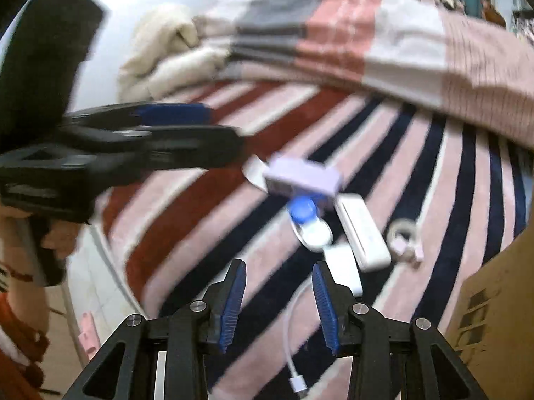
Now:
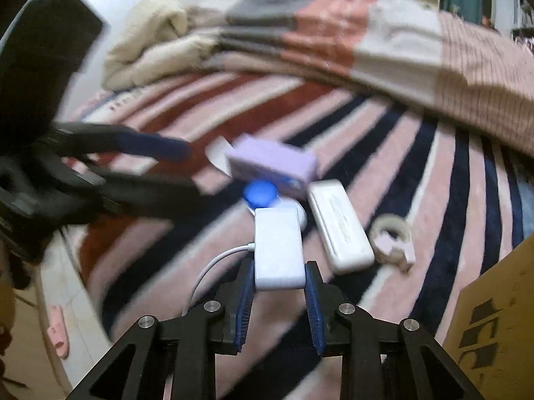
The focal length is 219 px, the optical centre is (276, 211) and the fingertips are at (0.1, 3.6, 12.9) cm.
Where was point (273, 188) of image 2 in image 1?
[312, 204]
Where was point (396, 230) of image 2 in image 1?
[408, 233]
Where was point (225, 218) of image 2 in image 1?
[270, 229]
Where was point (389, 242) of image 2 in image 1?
[402, 243]
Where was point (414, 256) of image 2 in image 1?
[422, 254]
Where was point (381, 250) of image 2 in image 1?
[395, 250]
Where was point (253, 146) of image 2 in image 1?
[285, 165]
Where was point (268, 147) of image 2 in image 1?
[298, 165]
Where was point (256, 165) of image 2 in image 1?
[290, 182]
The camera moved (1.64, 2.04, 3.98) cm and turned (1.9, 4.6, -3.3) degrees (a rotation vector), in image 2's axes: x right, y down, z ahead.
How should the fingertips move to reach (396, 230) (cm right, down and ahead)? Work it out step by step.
Same point in image 1: (408, 233)
Lens distortion: too large to triangulate
Depth ~ 17.5 cm
Right of the camera ~ 10.8 cm
Down from the camera ~ 1.7 cm
From the fingertips = (right, down, depth) - fingertips = (10.8, 1.7, 17.5) - (0.1, 3.6, 12.9) = (10.7, -1.9, 4.6) cm
Is that point where the fingertips would close? no
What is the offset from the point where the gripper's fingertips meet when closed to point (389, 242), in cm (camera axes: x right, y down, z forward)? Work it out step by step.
Same point in image 1: (402, 243)
Lens distortion: too large to triangulate
Depth ~ 15.8 cm
Right of the camera ~ 9.1 cm
Down from the camera ~ 2.5 cm
From the fingertips = (right, down, depth) - fingertips = (9.1, 2.5, 15.8) - (0.1, 3.6, 12.9) = (9.0, -1.1, 2.9) cm
Is that point where the fingertips would close? no
